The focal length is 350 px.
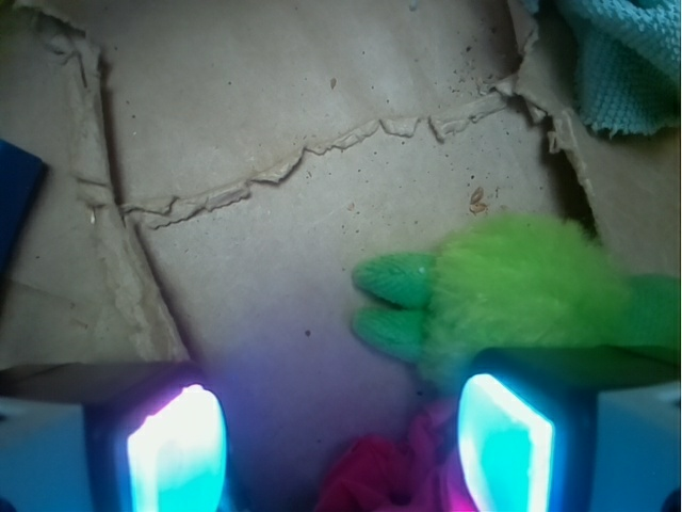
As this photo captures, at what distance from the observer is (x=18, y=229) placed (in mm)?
76

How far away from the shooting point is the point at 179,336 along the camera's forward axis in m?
0.084

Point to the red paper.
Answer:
[389,480]

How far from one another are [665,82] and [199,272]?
0.127m

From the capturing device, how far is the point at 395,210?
9.1 centimetres

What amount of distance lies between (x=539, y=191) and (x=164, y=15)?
110mm

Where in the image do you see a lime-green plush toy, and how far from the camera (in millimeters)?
(501,300), 66 millimeters

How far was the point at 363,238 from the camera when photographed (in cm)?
9.0

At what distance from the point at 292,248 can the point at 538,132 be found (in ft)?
0.245

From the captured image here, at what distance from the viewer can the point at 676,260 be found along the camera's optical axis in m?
0.093

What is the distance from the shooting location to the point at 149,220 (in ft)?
0.275

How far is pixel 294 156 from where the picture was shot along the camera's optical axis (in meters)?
0.089

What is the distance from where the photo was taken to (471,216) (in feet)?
0.301

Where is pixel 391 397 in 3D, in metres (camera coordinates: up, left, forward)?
(-0.034, -0.017, 0.087)

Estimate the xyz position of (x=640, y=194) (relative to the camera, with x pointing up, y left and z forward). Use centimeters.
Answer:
(1.9, -9.2, 9.4)
